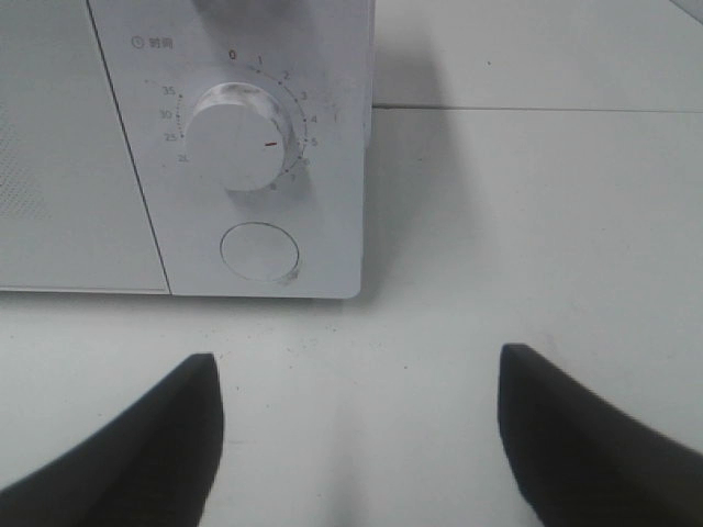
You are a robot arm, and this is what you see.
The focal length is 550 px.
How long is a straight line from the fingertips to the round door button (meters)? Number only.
0.138
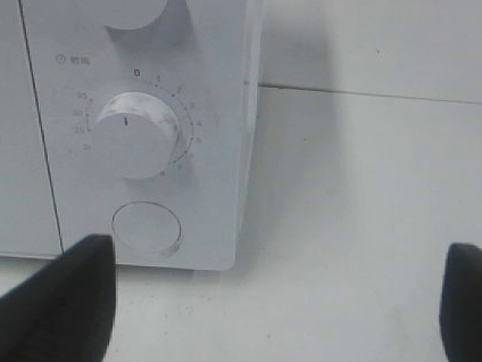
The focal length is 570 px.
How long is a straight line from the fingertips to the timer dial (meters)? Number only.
0.147
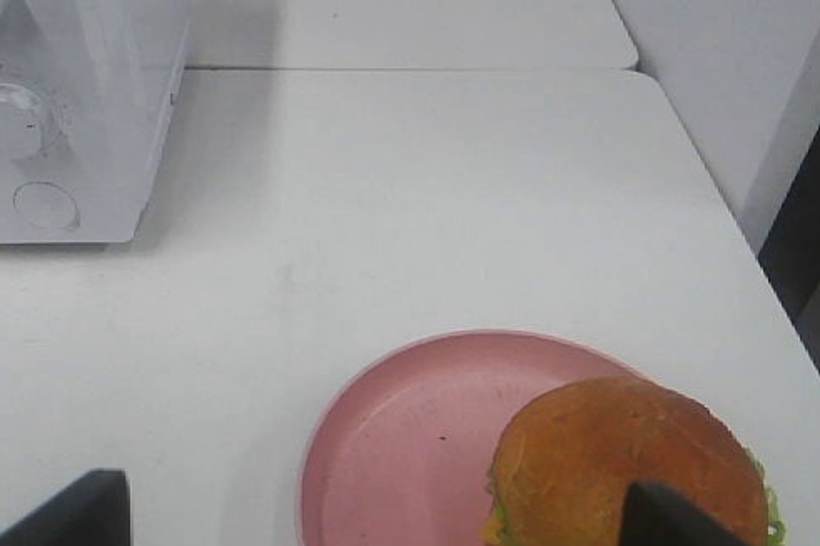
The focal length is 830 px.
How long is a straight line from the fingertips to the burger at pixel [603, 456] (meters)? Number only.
0.204
